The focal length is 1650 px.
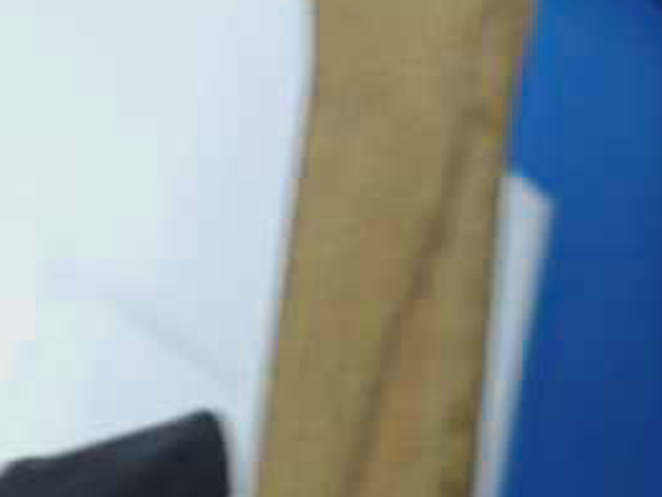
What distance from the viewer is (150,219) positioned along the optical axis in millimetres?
417

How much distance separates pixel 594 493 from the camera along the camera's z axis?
478 mm

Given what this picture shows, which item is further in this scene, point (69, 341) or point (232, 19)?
point (232, 19)

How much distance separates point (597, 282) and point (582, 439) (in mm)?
64

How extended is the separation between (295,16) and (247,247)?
0.295 feet

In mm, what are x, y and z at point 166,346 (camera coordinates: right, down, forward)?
(-39, 23, 399)

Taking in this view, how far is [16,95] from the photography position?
409 millimetres

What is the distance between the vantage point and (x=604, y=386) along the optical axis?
0.505 meters

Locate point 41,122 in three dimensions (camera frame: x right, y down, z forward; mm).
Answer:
(-69, -30, 410)

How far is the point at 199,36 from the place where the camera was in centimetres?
46.0

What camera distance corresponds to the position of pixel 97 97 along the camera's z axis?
425mm

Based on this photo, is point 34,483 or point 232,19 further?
point 232,19

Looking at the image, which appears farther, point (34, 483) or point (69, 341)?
point (69, 341)

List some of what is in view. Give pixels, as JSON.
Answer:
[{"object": "handle", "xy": [384, 368]}]

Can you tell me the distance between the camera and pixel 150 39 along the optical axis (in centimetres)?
44.7

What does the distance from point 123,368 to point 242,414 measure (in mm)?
39

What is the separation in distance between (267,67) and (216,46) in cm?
1.7

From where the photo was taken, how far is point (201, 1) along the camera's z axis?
0.467m
